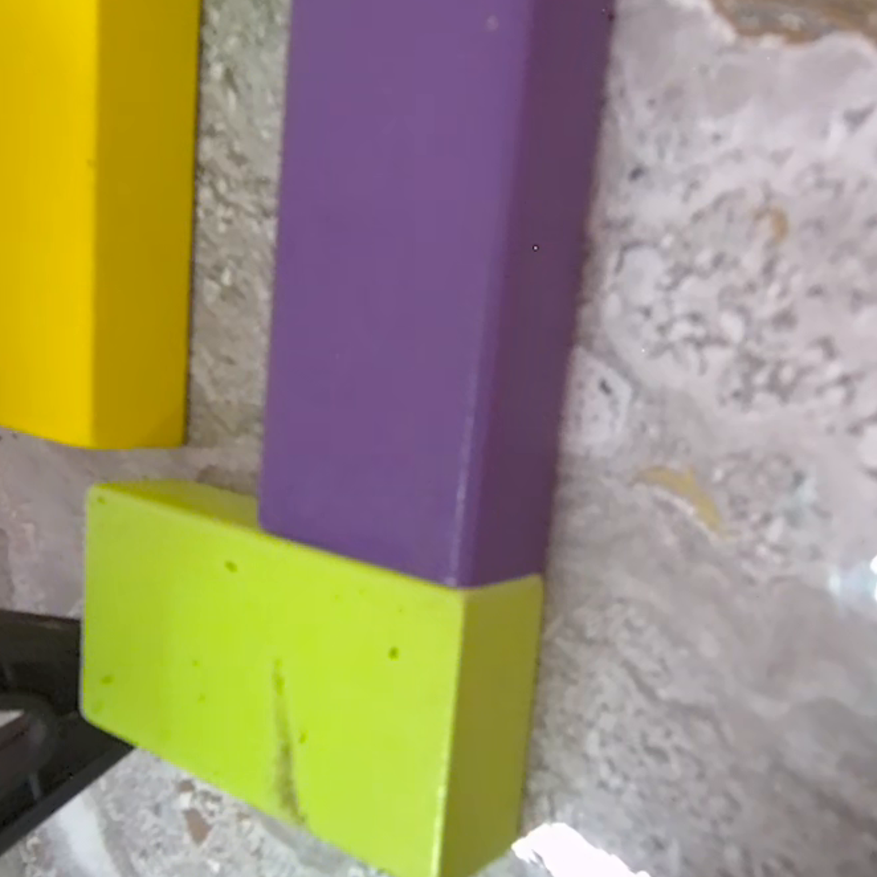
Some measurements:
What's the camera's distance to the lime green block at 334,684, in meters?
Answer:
About 0.093 meters
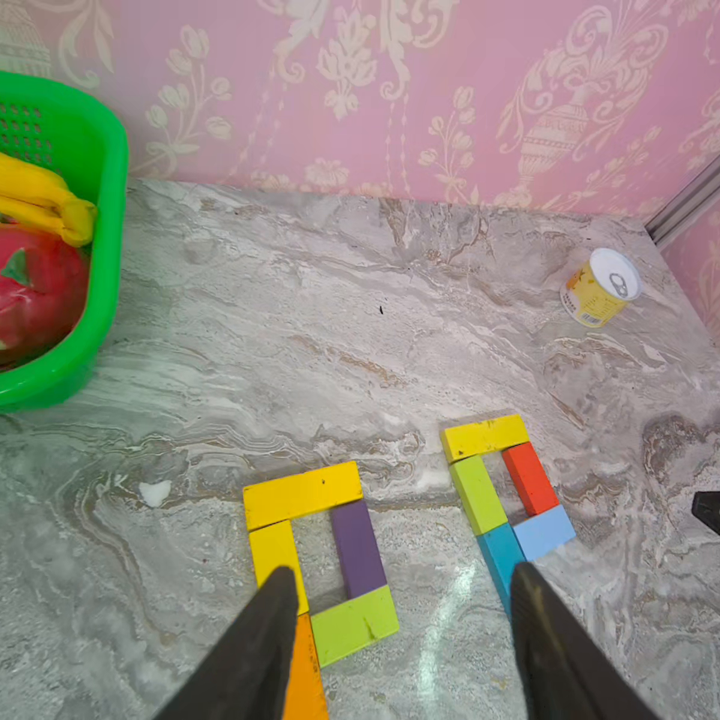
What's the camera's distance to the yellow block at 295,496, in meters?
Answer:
About 0.315 meters
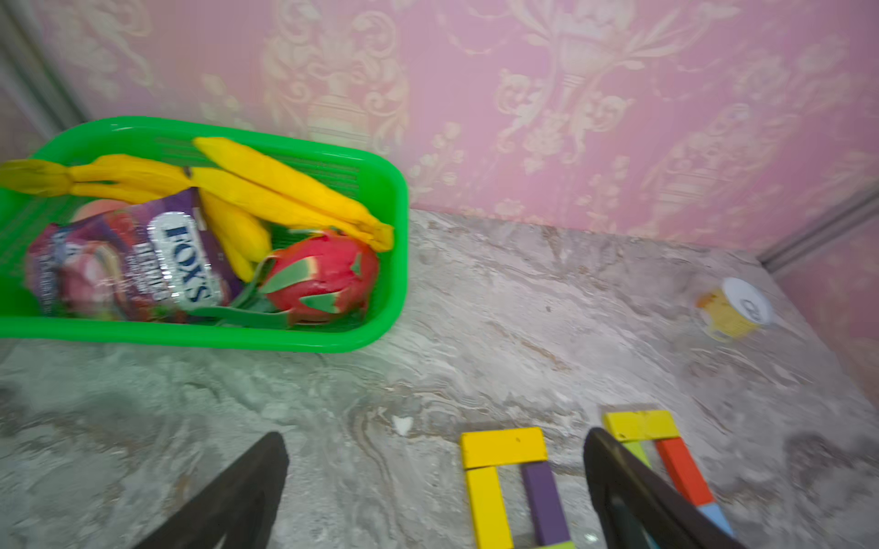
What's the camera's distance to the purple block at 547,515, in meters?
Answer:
About 0.292 meters
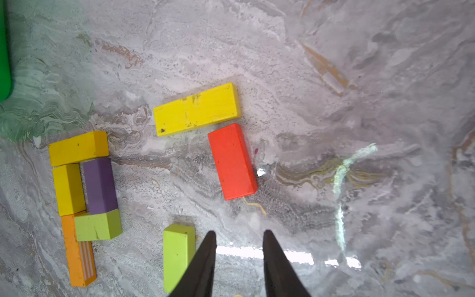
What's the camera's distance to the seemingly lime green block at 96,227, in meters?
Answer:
About 0.201 meters
